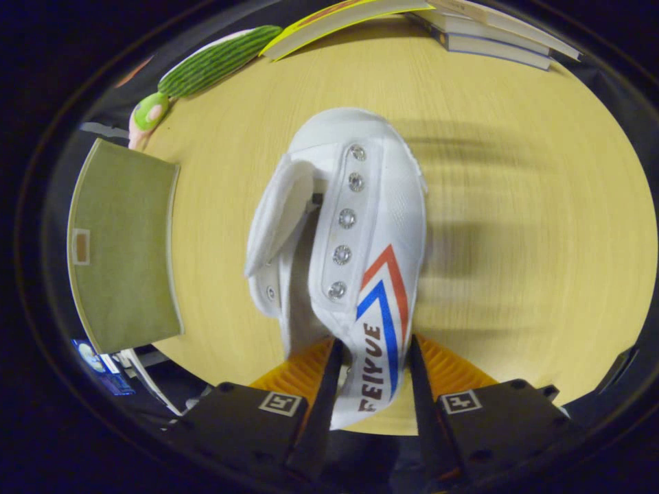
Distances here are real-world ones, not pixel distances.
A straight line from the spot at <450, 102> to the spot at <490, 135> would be 5 cm long.
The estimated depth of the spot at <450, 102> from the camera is 12 cm.
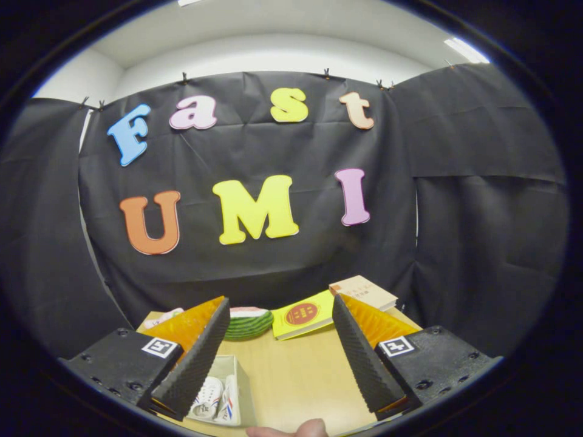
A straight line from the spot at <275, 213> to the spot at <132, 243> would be 65 cm long.
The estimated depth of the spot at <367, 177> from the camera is 83 cm.
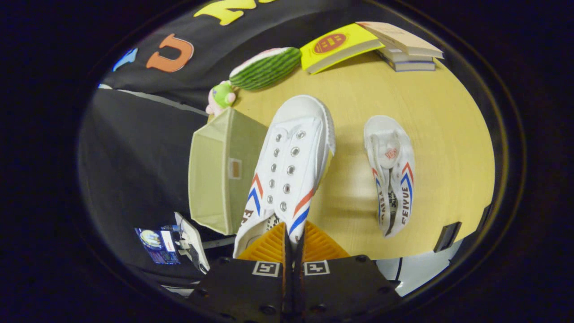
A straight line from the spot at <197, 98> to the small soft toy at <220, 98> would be 46 cm long.
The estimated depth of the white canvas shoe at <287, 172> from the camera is 13 cm.
